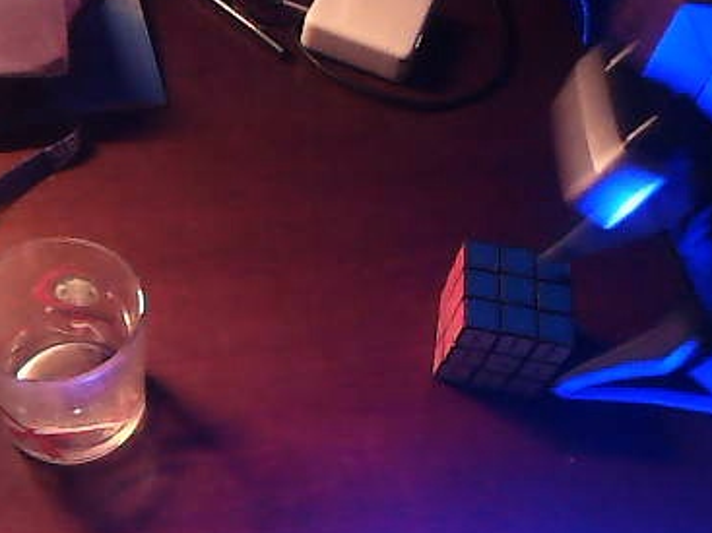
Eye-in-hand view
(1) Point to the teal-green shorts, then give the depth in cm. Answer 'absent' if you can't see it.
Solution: absent
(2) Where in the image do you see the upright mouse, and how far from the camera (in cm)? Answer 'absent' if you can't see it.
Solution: absent
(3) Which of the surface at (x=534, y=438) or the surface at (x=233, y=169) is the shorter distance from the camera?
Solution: The surface at (x=534, y=438) is closer.
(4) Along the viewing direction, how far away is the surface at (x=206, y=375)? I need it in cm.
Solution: Estimated at 47.6 centimetres.
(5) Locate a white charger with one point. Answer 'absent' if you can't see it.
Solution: (x=371, y=18)
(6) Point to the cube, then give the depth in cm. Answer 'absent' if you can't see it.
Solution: (x=507, y=320), 45.6 centimetres
